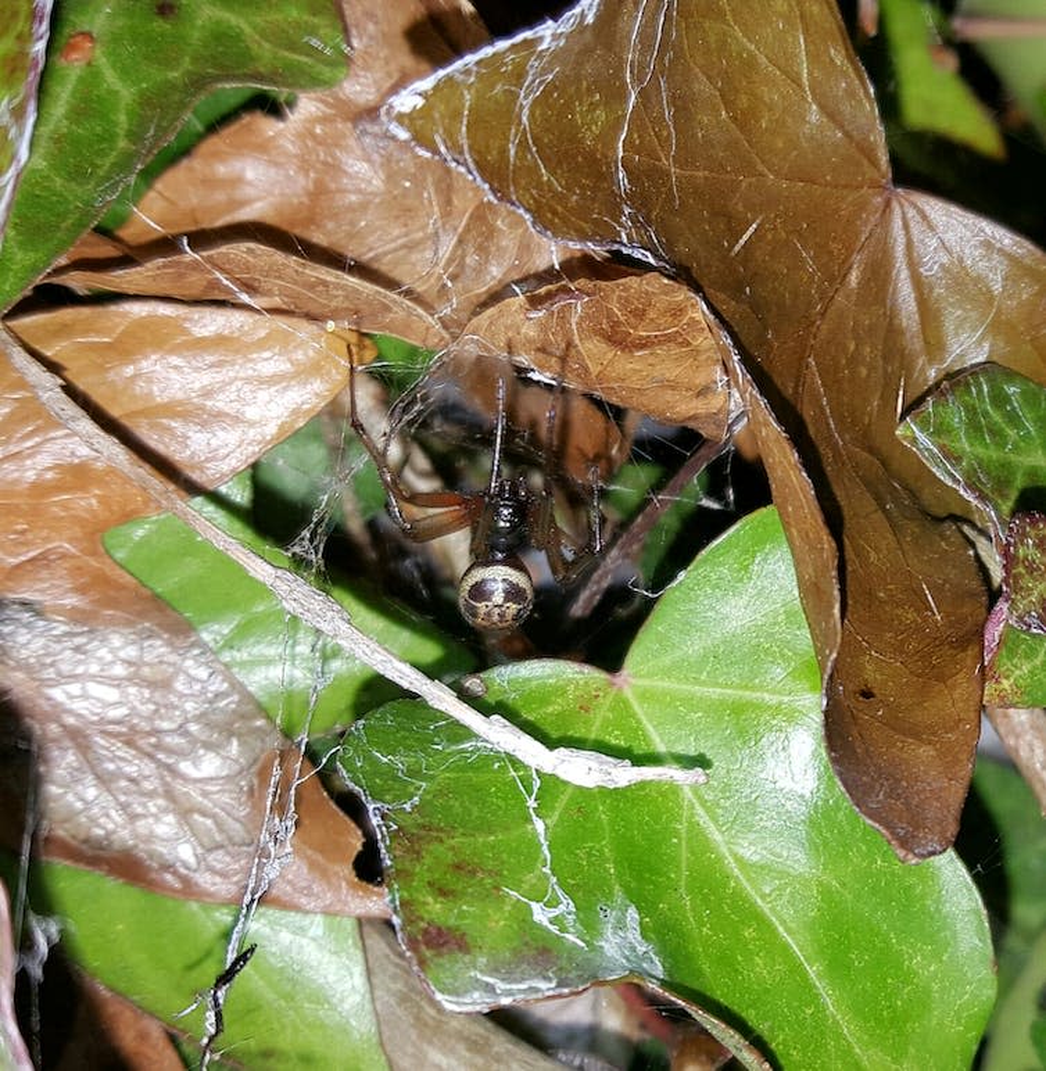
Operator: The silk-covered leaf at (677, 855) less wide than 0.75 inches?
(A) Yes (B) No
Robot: (B)
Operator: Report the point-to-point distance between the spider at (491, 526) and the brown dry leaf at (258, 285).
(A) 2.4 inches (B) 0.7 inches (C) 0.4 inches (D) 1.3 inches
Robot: (D)
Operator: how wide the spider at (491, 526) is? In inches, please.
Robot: 0.7 inches.
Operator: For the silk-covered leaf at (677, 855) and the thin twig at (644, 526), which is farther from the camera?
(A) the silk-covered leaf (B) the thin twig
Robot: (B)
